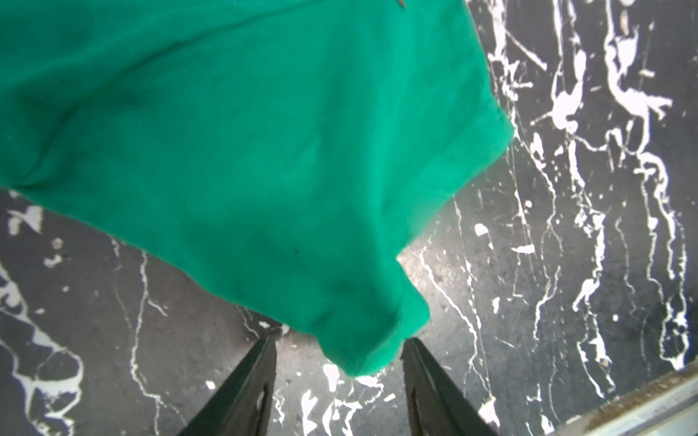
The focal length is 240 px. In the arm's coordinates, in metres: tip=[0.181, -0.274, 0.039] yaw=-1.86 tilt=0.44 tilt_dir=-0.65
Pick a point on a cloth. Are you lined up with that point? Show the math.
Cloth: pixel (260, 137)
Where the gripper would land: (332, 314)
Offset right in the picture ≈ -0.032 m
Offset up in the picture ≈ 0.081 m
Picture right, in the arm's axes = (cos(yaw), sin(yaw)) = (cos(-1.86), sin(-1.86)) = (-0.285, -0.958)
Picture up, in the arm's axes = (-sin(yaw), cos(yaw)) = (0.958, -0.285)
Move = offset right × picture right + offset up × picture up = -0.032 × (-0.285, -0.958) + 0.081 × (0.958, -0.285) = (0.087, 0.008) m
Target = tip + move = (0.181, -0.274) + (0.087, 0.008) = (0.268, -0.266) m
Distance to move = √(0.087² + 0.008²) = 0.087 m
Lined up (within 0.02 m)? 0.087 ≥ 0.02, so no
